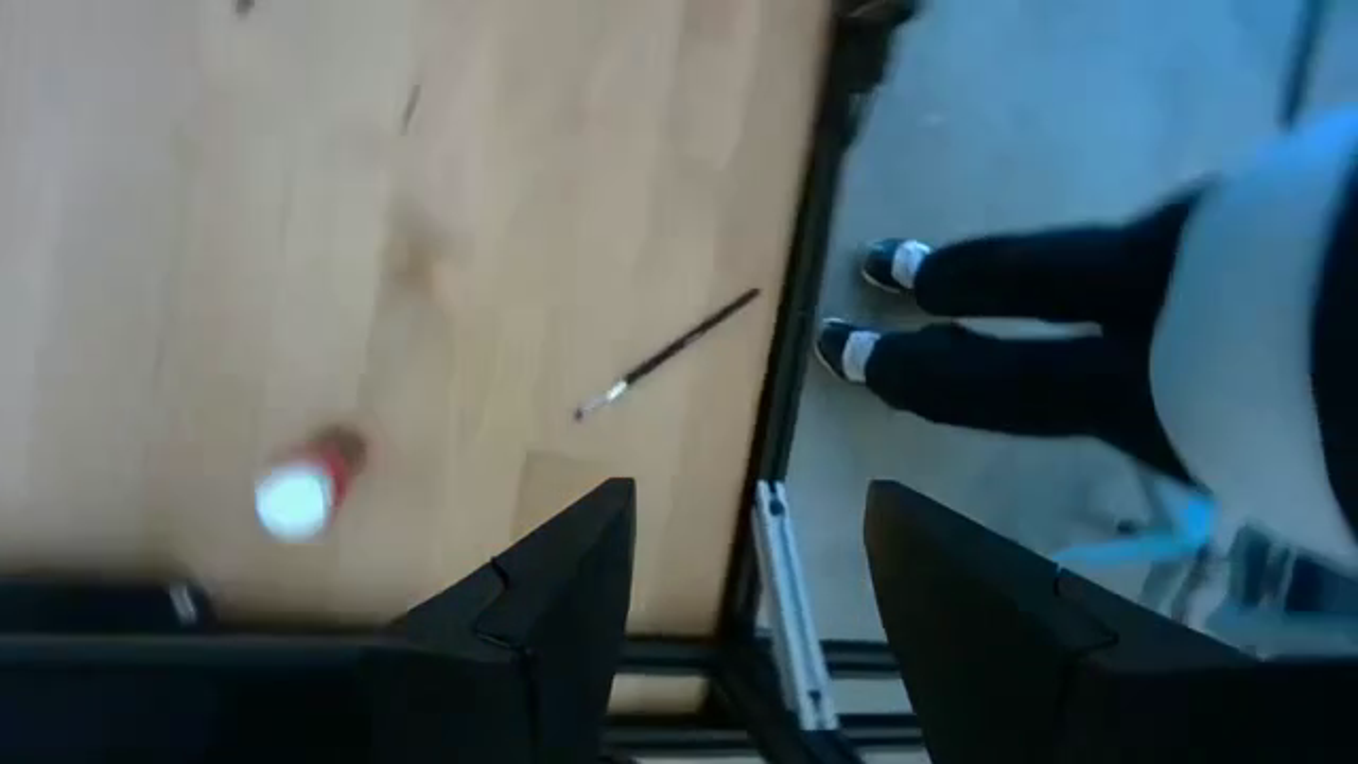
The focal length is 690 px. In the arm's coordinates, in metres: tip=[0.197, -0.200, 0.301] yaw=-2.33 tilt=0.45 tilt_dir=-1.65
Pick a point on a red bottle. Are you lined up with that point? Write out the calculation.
Red bottle: pixel (300, 493)
Spot straight below the gripper: (519, 387)
Offset right in the image ≈ -0.100 m
Offset up in the image ≈ -0.036 m
Image right, in the arm's axes = (cos(yaw), sin(yaw)) = (cos(-2.33), sin(-2.33)) = (-0.688, -0.725)
Image up, in the arm's axes = (-sin(yaw), cos(yaw)) = (0.725, -0.688)
Move = offset right * image right + offset up * image up = -0.100 * (-0.688, -0.725) + (-0.036) * (0.725, -0.688) = (0.043, 0.097) m
Goal = tip + move = (0.197, -0.200) + (0.043, 0.097) = (0.240, -0.103) m
Length of the move = sqrt(0.043^2 + 0.097^2) = 0.106 m
Lined up (within 0.02 m)? 0.106 >= 0.02, so no
